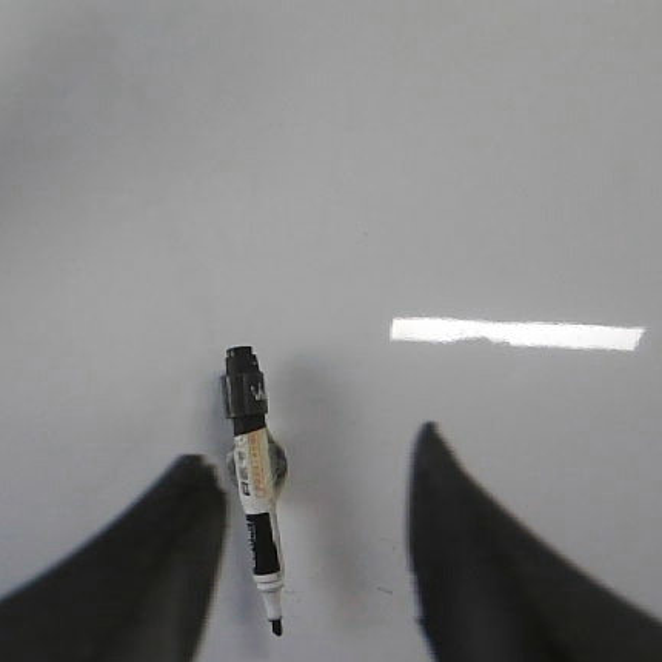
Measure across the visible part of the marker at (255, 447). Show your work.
Actual size ≈ 14.4 cm
Edge pixels: (242, 347), (280, 634)
Size in pixels = √((280 - 242)² + (634 - 347)²) = 290 px
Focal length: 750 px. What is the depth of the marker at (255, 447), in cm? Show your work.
Depth = focal length · actual size / size in pixels = 750 · 14.4 / 290 = 37.2 cm
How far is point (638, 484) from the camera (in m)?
0.381
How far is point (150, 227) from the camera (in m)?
0.396
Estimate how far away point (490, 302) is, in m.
0.390
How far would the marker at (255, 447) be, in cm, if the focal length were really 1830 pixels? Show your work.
Depth = focal length · actual size / size in pixels = 1830 · 14.4 / 290 = 90.9 cm
